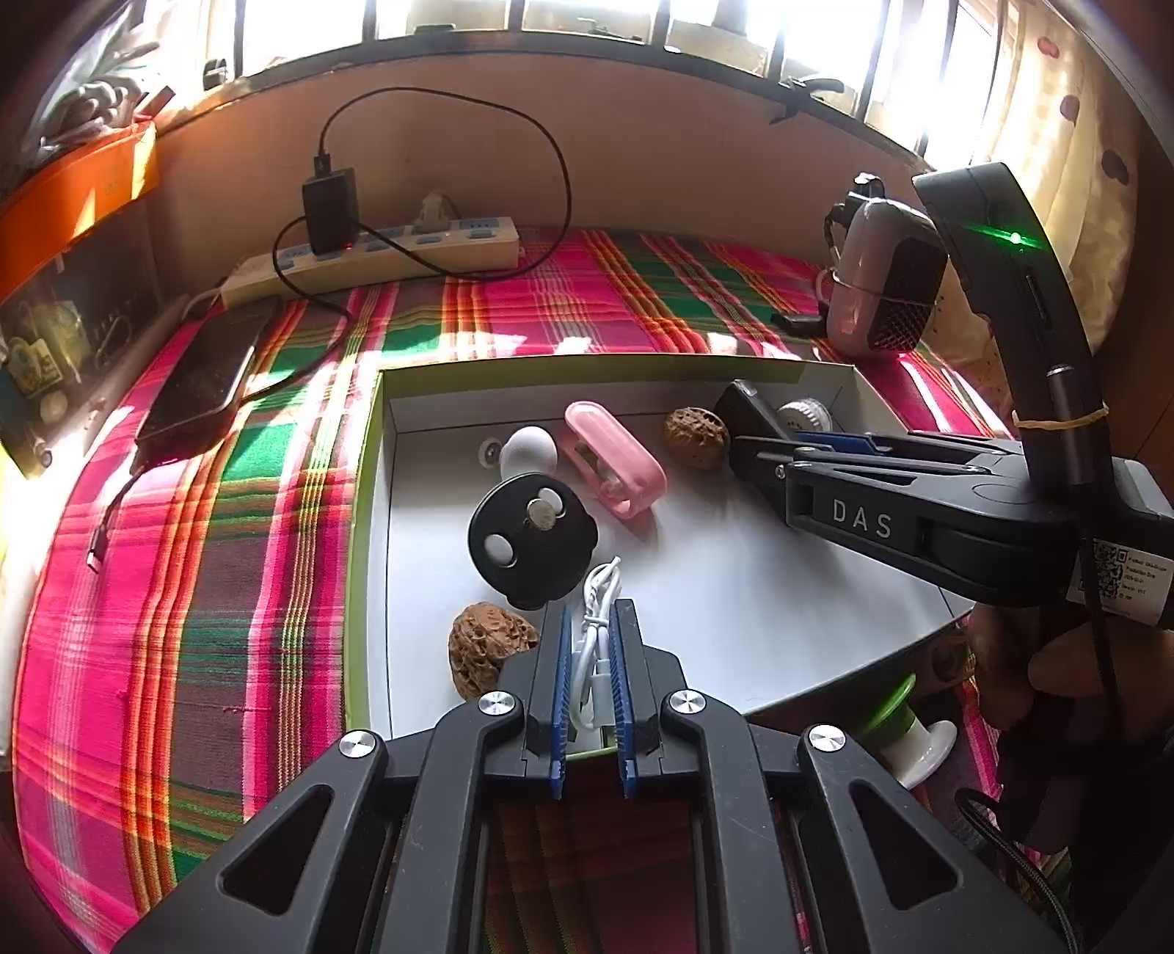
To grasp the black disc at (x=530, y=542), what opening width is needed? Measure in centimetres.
4.1 cm
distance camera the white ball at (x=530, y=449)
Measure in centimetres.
15.9 cm
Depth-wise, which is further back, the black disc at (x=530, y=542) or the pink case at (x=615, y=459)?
the pink case
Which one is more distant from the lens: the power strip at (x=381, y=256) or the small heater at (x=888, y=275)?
the power strip
